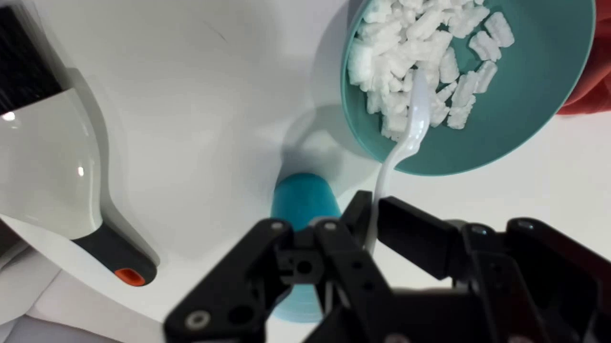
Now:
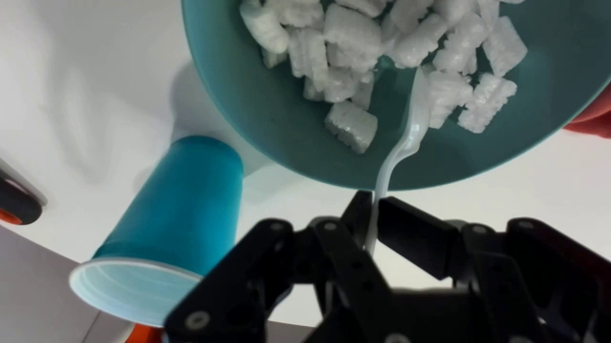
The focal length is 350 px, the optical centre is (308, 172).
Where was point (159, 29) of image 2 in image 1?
[280, 98]
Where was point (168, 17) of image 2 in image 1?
[287, 89]
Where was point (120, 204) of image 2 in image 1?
[222, 250]
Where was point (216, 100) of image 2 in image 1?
[354, 127]
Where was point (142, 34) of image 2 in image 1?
[268, 103]
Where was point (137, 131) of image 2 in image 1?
[251, 179]
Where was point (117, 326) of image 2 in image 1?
out of view
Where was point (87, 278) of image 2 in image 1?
hidden
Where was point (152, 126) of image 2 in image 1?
[262, 172]
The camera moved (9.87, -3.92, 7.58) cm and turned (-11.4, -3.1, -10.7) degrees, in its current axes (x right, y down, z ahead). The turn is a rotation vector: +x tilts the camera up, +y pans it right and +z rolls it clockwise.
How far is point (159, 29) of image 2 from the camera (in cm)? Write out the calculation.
Match in image 1: (280, 98)
Lens distortion: small
Without the rotation = (280, 98) rotated by (11.4, 3.1, 10.7) degrees = (320, 19)
Parallax in x = 320 - 159 = 161 px
Pixels from centre = 320 - 308 = 12 px
Depth = (focal length * move right - pixels from centre * move ahead) / parallax = (350 * 9.87 - 12 * 7.58) / 161 = (3454.5 - 90.96) / 161 = 3363.54 / 161 = 20.9 cm
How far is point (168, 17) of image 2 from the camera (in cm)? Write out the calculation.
Match in image 1: (287, 89)
Lens distortion: small
Without the rotation = (287, 89) rotated by (11.4, 3.1, 10.7) degrees = (329, 10)
Parallax in x = 329 - 168 = 161 px
Pixels from centre = 329 - 308 = 21 px
Depth = (focal length * move right - pixels from centre * move ahead) / parallax = (350 * 9.87 - 21 * 7.58) / 161 = (3454.5 - 159.18) / 161 = 3295.32 / 161 = 20.5 cm
